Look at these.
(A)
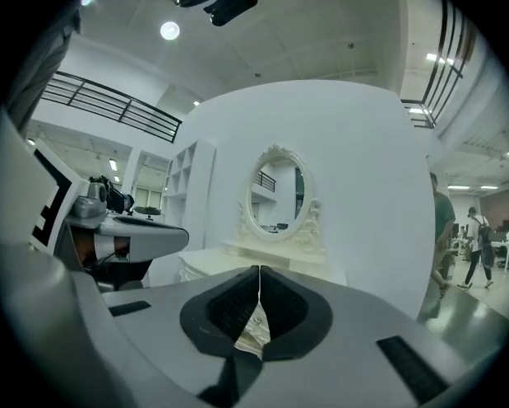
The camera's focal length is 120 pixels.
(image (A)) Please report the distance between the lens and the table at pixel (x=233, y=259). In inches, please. 31.9in
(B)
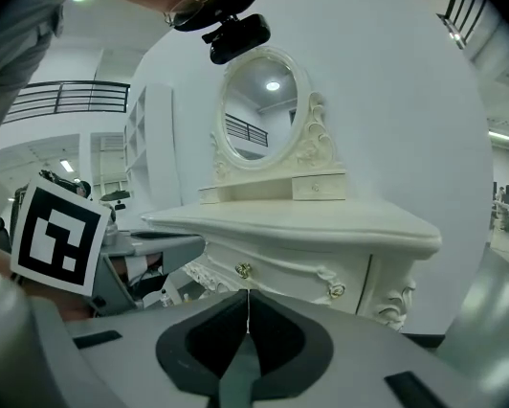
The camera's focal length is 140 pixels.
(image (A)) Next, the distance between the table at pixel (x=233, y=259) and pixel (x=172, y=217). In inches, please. 53.4in
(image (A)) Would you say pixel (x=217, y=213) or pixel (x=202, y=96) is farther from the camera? pixel (x=202, y=96)
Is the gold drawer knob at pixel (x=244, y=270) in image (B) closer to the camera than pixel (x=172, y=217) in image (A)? yes
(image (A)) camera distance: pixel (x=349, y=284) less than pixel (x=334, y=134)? yes
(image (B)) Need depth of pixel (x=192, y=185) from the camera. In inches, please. 41.5in
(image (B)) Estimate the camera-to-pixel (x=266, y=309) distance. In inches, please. 3.0in
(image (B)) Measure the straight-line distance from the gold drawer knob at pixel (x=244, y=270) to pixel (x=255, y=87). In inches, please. 33.7in
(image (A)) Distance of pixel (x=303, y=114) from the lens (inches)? 34.0in
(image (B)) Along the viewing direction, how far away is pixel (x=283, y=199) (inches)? 22.7in
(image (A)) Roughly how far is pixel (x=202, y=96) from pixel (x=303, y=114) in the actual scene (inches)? 184.8in
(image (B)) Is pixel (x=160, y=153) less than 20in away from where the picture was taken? no
